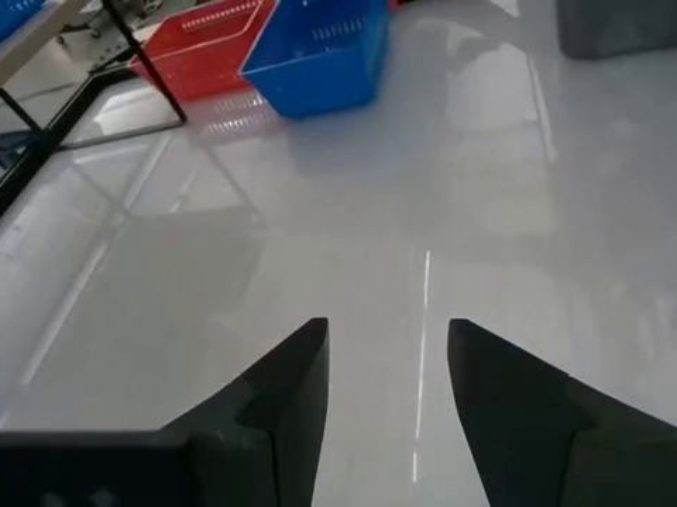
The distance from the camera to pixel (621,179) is twenty-five centimetres.
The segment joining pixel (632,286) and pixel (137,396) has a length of twenty-eight centimetres.
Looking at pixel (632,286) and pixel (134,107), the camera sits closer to pixel (632,286).
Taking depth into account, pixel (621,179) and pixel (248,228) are twenty-five centimetres apart.
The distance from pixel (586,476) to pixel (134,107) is sixty-two centimetres.
